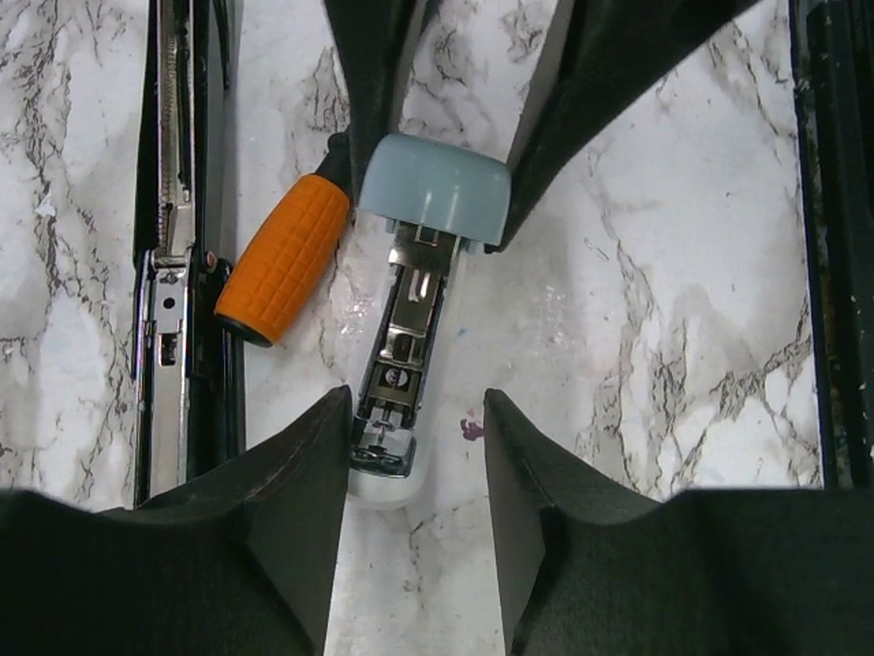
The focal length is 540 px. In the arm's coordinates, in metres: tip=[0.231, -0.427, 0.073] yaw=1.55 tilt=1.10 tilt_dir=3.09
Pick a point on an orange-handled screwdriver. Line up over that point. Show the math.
Orange-handled screwdriver: at (283, 263)
Where the gripper would land: (417, 402)
Error right in the image ≈ -0.047 m
Error up in the image ≈ 0.050 m
Image right, in the arm's axes = (cos(yaw), sin(yaw)) = (cos(1.55), sin(1.55)) = (0.021, 1.000)
Image up, in the arm's axes = (-sin(yaw), cos(yaw)) = (-1.000, 0.021)
Move = error right × image right + error up × image up = -0.047 × (0.021, 1.000) + 0.050 × (-1.000, 0.021) = (-0.051, -0.046) m
Target = tip + move = (0.231, -0.427) + (-0.051, -0.046) = (0.180, -0.473) m
Distance to move = √((-0.051)² + (-0.046)²) = 0.069 m
Lined up to begin with (within 0.02 m)? 0.069 ≥ 0.02, so no
